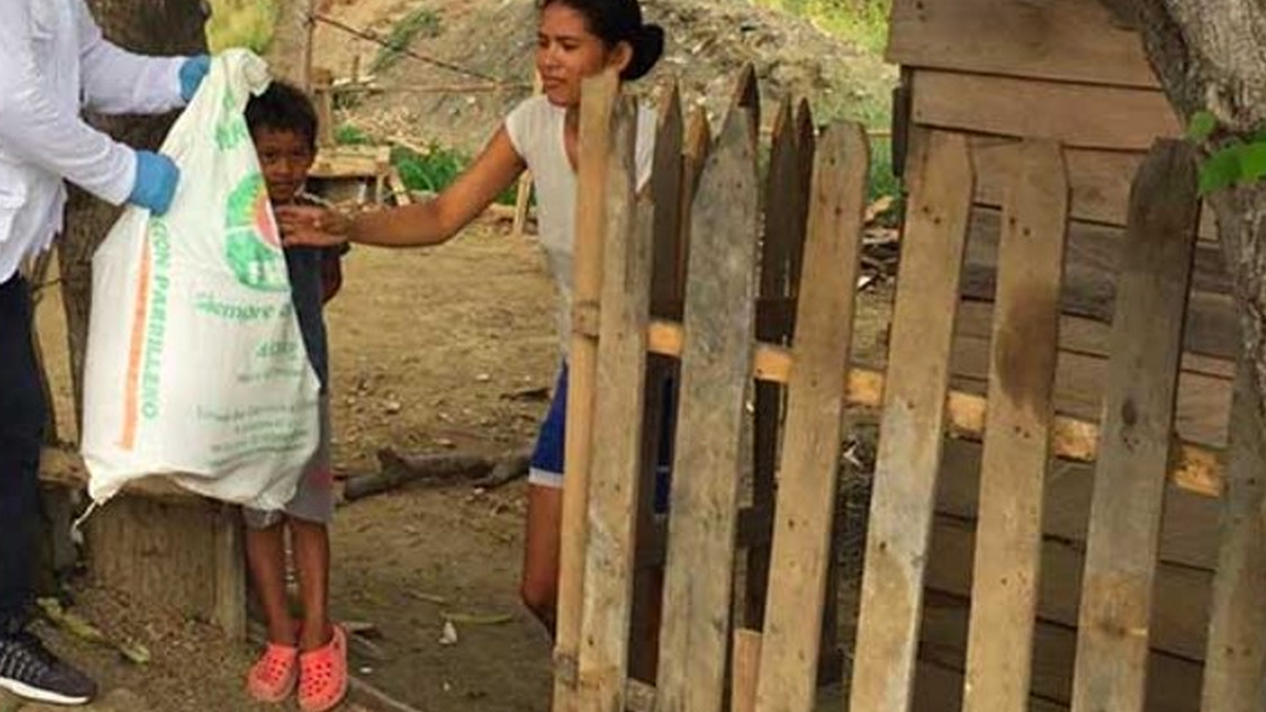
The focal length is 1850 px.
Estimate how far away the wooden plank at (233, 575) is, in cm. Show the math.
Opposite edges: (232, 510), (230, 642)
Real size ≈ 28.0 cm
Size in pixels = √((232 − 230)² + (642 − 510)²) = 132 px
Distance from the camera = focal length × real size / size in pixels = 1850 × 28.0 / 132 = 392.4 cm
